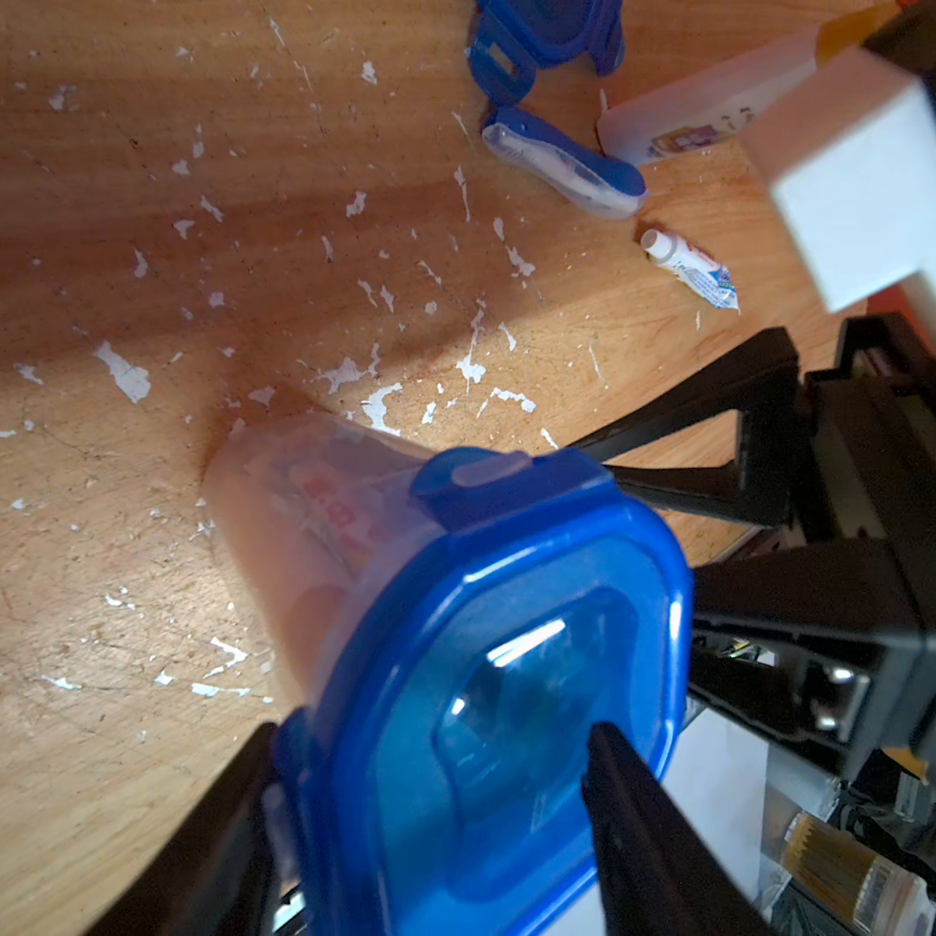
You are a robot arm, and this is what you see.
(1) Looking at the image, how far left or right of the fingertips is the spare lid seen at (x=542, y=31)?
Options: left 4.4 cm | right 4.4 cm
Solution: right 4.4 cm
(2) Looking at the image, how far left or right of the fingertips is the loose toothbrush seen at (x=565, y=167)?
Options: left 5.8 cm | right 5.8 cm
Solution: right 5.8 cm
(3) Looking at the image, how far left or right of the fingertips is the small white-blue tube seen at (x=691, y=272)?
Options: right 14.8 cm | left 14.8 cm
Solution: right 14.8 cm
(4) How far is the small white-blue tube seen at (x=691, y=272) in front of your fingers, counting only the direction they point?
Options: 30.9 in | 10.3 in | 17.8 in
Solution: 10.3 in
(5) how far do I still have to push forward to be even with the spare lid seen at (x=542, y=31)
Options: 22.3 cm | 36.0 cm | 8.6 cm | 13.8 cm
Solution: 22.3 cm
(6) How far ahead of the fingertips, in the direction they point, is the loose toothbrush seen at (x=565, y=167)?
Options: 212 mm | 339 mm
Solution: 212 mm
